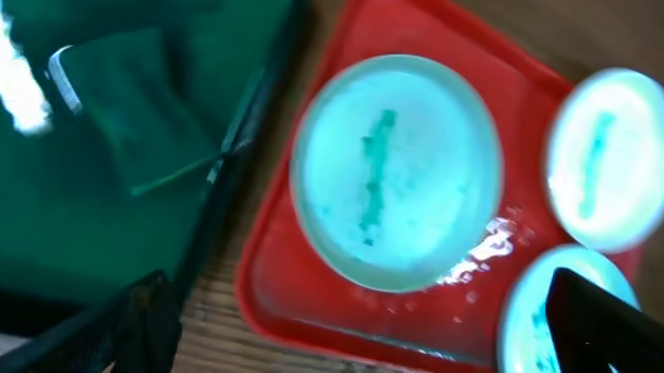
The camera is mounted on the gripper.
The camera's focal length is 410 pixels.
Vertical direction in the photo, the green cloth at 148,108 to the dark green tray at 61,221: down.
Horizontally, the gripper falls on this side of the dark green tray at 61,221 in the photo: right
To avoid the green cloth at 148,108, the gripper should sidestep right.
